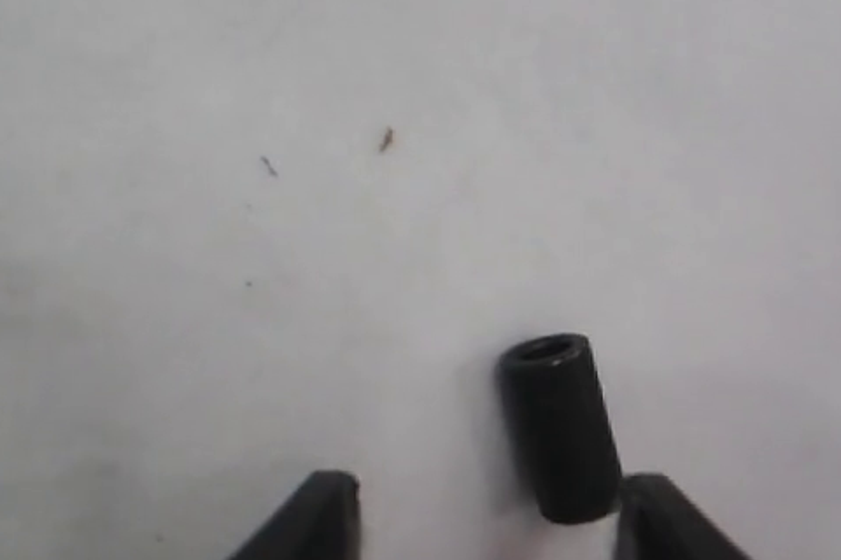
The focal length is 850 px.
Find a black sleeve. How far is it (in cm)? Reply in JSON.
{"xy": [559, 427], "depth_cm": 16.8}
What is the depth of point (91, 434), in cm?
14.5
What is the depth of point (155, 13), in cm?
14.4
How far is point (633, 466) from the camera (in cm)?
19.4
